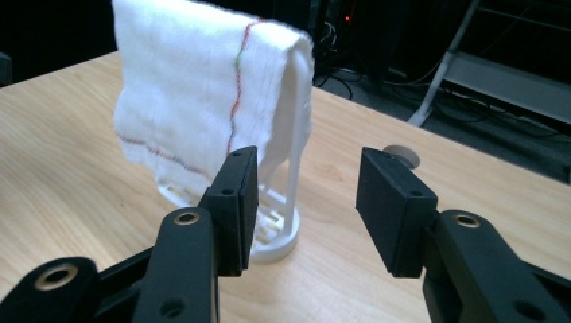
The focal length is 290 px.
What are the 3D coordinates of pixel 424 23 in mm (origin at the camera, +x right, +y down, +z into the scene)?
(843, -830, 1751)

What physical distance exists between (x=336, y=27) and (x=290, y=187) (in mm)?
1867

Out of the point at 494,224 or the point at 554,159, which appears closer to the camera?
the point at 494,224

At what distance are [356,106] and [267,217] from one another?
268 millimetres

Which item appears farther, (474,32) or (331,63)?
(331,63)

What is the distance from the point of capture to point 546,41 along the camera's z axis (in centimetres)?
145.6

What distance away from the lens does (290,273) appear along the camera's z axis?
10.28 inches

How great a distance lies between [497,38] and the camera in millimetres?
1485

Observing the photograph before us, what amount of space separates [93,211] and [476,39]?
1.875m

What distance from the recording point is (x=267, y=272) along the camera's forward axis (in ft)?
0.856

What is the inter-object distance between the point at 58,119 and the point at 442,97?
197.3 cm

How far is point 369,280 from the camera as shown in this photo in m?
0.261

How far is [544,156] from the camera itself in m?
1.464

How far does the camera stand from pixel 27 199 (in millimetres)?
301

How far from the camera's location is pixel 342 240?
29.0 centimetres

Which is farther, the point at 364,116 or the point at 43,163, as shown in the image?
the point at 364,116

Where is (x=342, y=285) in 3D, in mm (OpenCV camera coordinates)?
(51, 110, 256)

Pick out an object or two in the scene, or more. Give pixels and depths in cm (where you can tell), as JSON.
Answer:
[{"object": "towel", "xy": [195, 94]}, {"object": "rack", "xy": [270, 236], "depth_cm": 27.4}]
